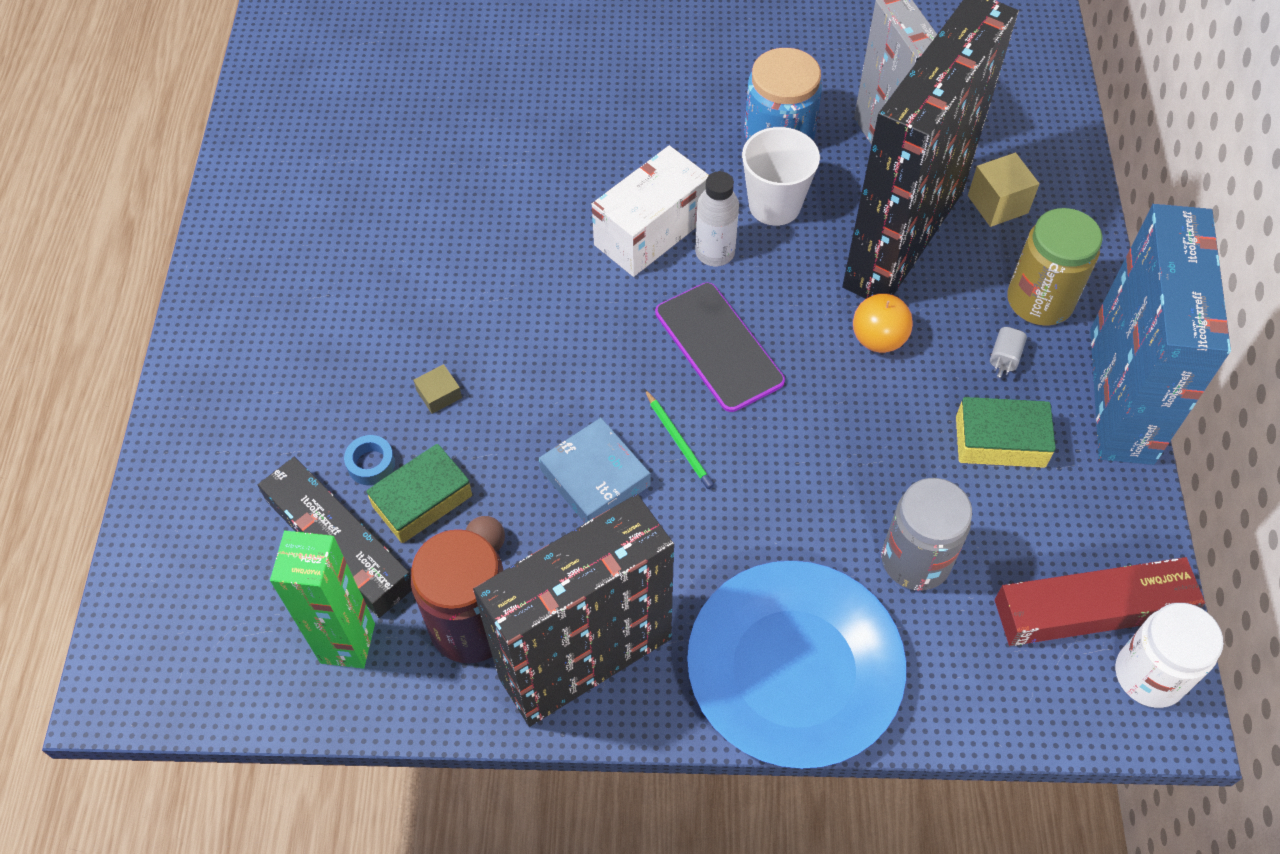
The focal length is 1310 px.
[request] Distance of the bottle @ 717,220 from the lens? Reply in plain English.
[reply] The z-distance from the camera to the bottle @ 717,220 is 4.7 feet.
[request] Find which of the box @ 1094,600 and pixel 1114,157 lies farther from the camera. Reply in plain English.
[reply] Between pixel 1114,157 and the box @ 1094,600, the one that lies farther from the camera is pixel 1114,157.
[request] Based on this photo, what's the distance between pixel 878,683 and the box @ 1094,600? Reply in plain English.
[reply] The straight-line distance between pixel 878,683 and the box @ 1094,600 is 0.7 feet.
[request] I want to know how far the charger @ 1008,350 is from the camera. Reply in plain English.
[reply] The charger @ 1008,350 has a depth from the camera of 4.6 feet.
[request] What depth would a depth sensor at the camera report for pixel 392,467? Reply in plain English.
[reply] The depth at pixel 392,467 is 4.4 feet.
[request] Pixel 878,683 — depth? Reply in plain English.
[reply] Seen from the camera, pixel 878,683 lies at a depth of 4.0 feet.
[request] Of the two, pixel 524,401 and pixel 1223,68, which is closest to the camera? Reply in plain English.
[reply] Of pixel 524,401 and pixel 1223,68, the camera is closer to pixel 524,401.
